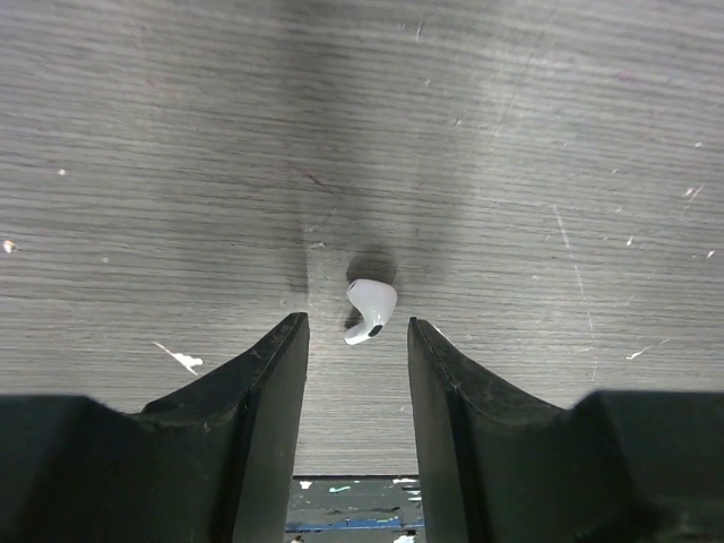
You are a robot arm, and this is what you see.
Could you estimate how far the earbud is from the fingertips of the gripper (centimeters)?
about 1.0 cm
